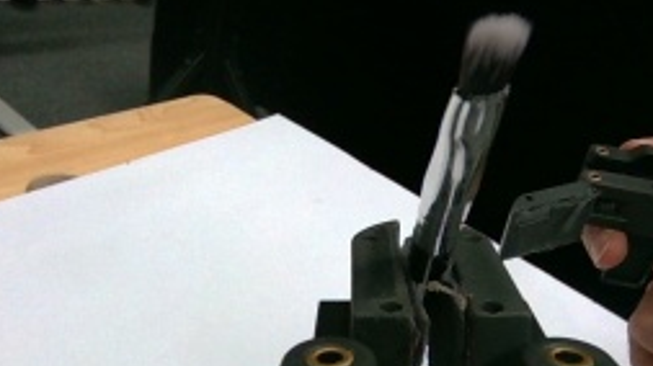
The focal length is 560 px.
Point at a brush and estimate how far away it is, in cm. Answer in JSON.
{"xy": [499, 34], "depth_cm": 6.9}
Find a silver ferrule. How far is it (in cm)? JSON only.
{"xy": [471, 117], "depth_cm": 7.4}
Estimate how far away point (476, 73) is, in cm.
7.1
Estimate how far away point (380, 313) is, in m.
0.078
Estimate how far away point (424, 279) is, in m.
0.089
